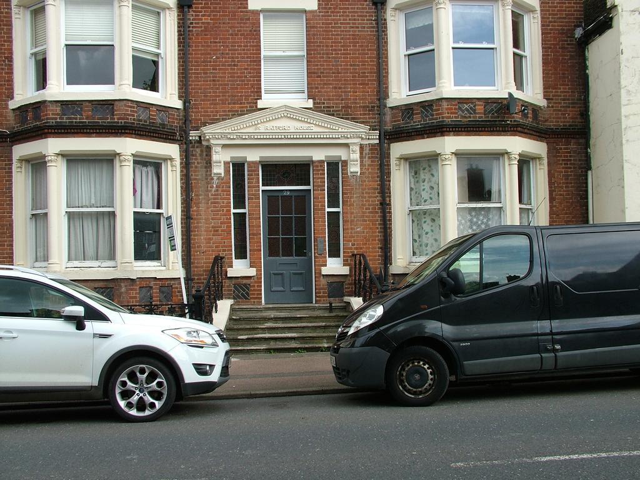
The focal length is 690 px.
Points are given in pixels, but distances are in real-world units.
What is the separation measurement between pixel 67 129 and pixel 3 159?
5.50 ft

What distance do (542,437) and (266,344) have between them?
6.50 m

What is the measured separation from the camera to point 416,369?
7516 millimetres

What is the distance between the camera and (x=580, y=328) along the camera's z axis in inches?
304

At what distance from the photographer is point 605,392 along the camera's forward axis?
807 centimetres

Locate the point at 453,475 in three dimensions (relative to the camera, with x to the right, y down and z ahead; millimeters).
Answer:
(971, 1718, 5016)

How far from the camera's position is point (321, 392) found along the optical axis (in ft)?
28.7

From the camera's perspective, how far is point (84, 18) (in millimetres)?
12945

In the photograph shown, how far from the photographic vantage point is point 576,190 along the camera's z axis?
46.1 feet

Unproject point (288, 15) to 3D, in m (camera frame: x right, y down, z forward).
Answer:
(-0.64, -4.53, 13.88)

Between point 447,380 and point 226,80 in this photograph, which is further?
point 226,80

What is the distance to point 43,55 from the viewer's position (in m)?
13.2

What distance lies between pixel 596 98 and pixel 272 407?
31.5ft

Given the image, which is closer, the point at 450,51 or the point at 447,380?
the point at 447,380

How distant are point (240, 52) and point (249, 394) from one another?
753 centimetres

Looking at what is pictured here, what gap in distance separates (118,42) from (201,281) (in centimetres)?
474

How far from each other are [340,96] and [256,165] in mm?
2171

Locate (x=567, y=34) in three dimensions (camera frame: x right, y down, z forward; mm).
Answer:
(5098, -4236, 14172)

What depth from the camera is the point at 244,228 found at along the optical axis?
44.8ft

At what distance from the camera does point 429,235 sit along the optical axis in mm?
13641

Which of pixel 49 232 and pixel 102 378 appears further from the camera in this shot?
pixel 49 232
